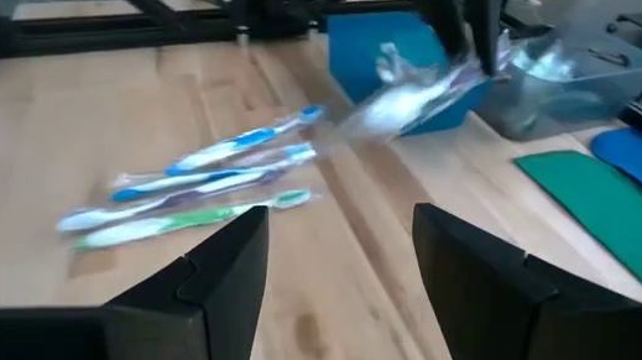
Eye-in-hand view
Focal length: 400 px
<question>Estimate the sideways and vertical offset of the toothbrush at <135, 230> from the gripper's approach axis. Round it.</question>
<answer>left 15 cm, down 11 cm</answer>
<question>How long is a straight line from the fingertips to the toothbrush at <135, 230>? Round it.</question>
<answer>25 cm</answer>
